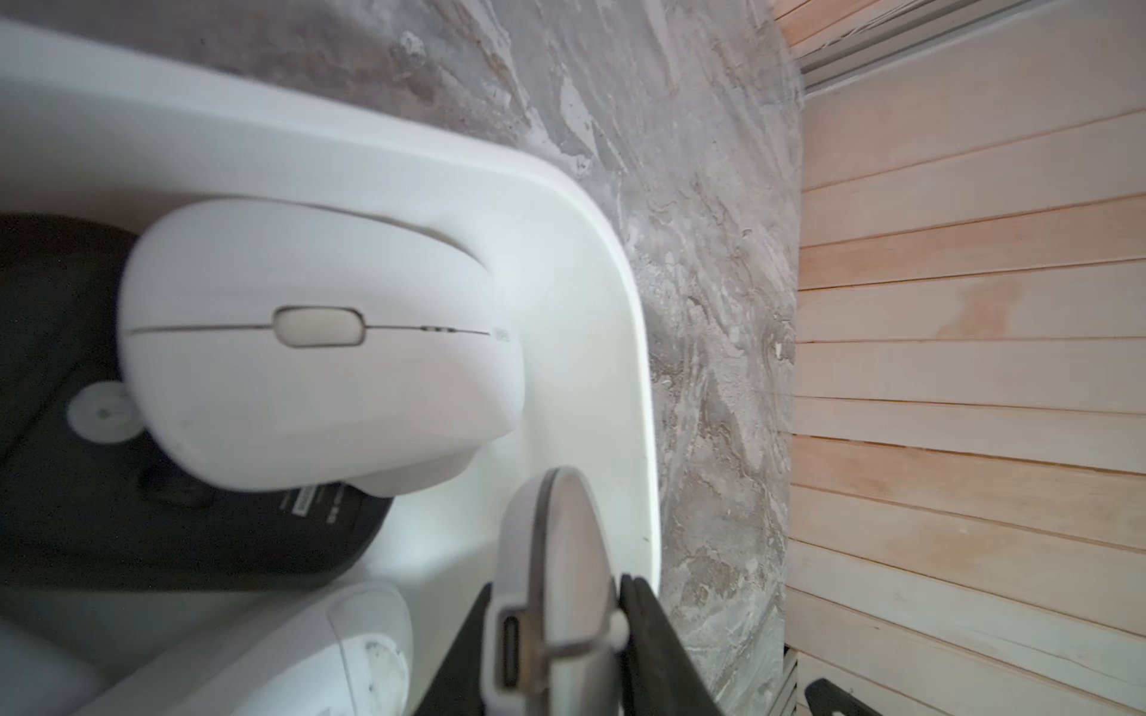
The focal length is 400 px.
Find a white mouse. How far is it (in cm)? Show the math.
Pixel: (320, 349)
Edges: (315, 483), (327, 210)
Size in pixels = sqrt((327 - 315)^2 + (483 - 210)^2) = 273 px
Actual size: about 5.4 cm
Distance = focal length * actual size / size in pixels = 400 * 5.4 / 273 = 7.9 cm
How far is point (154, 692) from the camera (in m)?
0.081
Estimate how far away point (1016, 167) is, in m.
0.414
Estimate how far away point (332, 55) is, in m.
0.122
